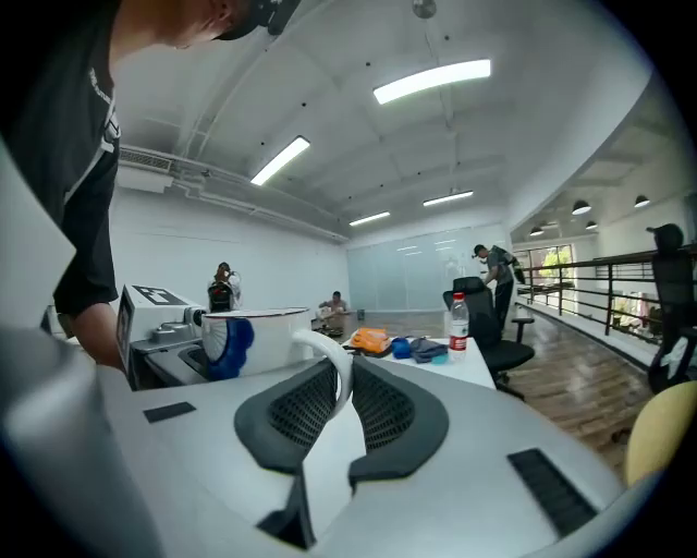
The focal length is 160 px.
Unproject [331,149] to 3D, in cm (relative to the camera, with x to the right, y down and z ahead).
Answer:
(-30.4, -255.8, 286.8)

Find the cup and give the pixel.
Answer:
[255, 334]

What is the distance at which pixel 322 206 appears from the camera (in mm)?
4919

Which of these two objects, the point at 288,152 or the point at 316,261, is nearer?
the point at 288,152

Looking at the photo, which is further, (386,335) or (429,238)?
(429,238)

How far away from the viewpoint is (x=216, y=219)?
2817mm

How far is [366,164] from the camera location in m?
3.409

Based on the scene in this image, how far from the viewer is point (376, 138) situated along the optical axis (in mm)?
2642

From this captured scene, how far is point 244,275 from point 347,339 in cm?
260.7

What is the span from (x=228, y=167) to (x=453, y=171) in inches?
208.98

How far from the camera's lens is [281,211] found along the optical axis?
12.426ft

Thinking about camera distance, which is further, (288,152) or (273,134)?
(273,134)

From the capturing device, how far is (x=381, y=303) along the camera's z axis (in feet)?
18.054

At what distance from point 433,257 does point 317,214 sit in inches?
151.09

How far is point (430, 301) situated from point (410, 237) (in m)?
2.146

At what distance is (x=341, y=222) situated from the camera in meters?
5.945

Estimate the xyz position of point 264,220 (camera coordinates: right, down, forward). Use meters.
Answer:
(-2.071, -1.383, 3.778)

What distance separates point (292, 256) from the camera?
4.429m
